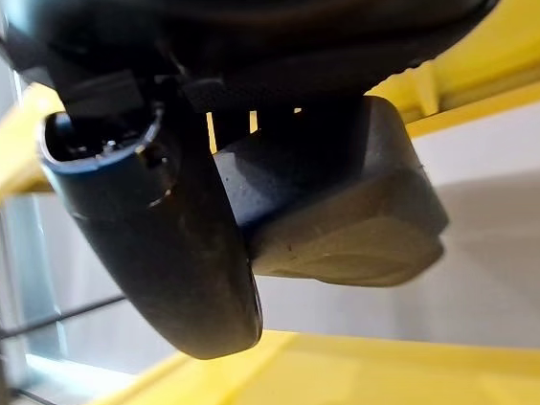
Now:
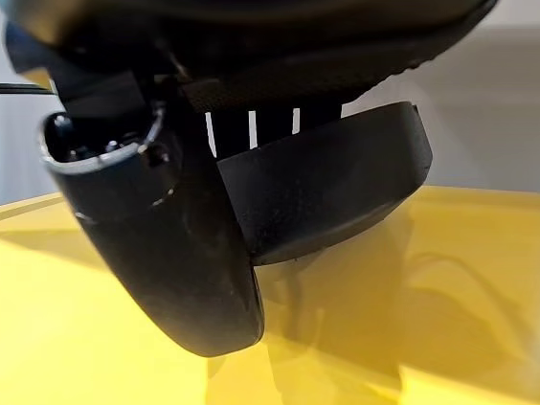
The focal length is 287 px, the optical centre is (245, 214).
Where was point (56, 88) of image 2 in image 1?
on the gripper
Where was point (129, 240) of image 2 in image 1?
on the gripper
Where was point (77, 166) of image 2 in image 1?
on the gripper
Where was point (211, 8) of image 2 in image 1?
on the gripper
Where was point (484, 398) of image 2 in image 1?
out of view
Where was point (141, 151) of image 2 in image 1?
on the gripper
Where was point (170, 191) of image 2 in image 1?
on the gripper
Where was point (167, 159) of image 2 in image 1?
on the gripper
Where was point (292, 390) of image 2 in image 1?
out of view
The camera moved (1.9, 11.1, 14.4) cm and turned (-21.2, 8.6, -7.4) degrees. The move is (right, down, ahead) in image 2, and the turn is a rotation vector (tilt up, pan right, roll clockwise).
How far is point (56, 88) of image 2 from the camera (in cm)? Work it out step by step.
Same point in image 1: it moves with the camera, so can't triangulate
Estimated depth ≈ 6.0 cm
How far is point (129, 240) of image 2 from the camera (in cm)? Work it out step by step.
Same point in image 1: it moves with the camera, so can't triangulate
Estimated depth ≈ 5.9 cm
